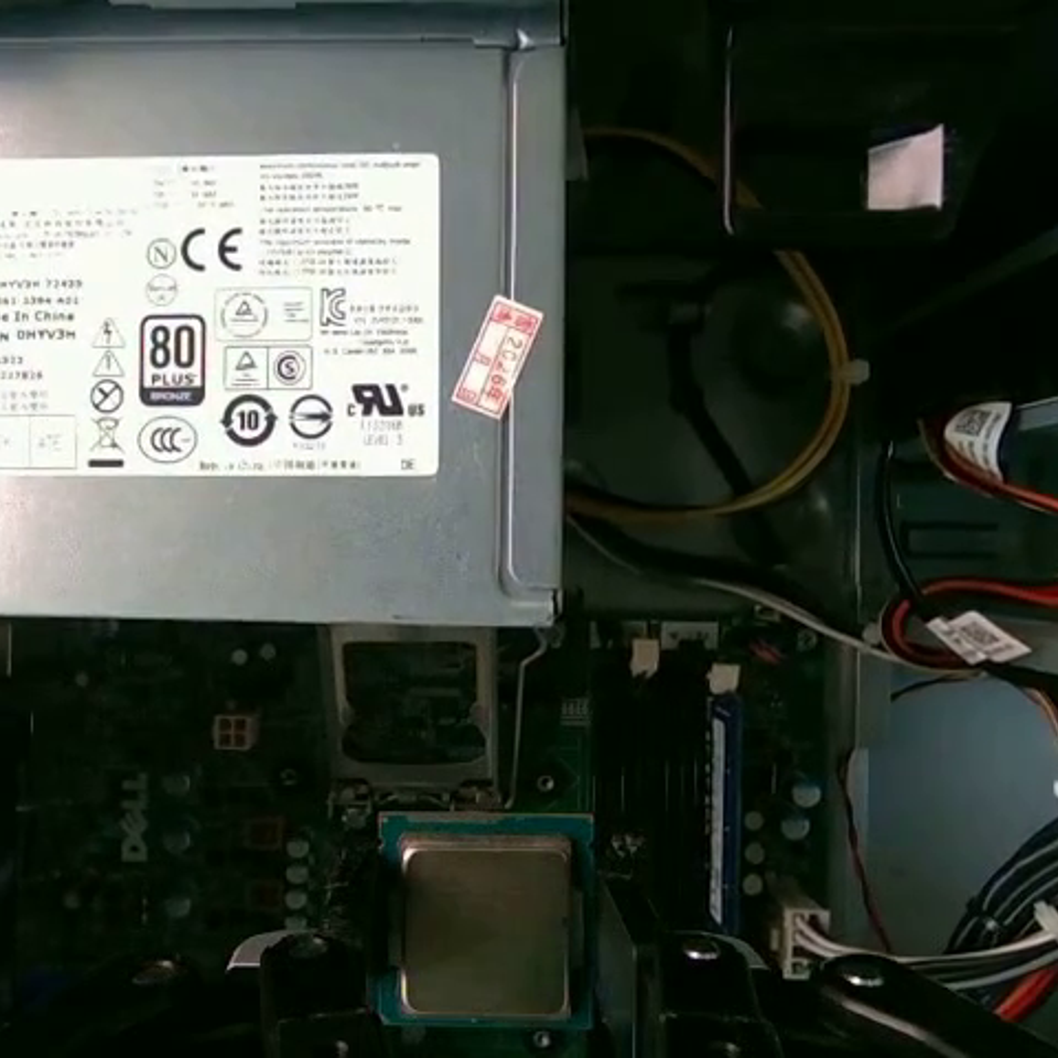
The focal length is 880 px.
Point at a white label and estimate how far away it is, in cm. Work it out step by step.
Location: (111, 318)
Edge pixels: (156, 159), (156, 474)
Span in the image = 474 - 159 = 315 px
Actual span ~ 4.2 cm
Depth = focal length * actual span / span in the image = 880 * 4.2 / 315 = 11.7 cm
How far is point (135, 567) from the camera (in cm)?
11.6
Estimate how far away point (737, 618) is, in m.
0.252
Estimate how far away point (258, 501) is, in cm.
11.5
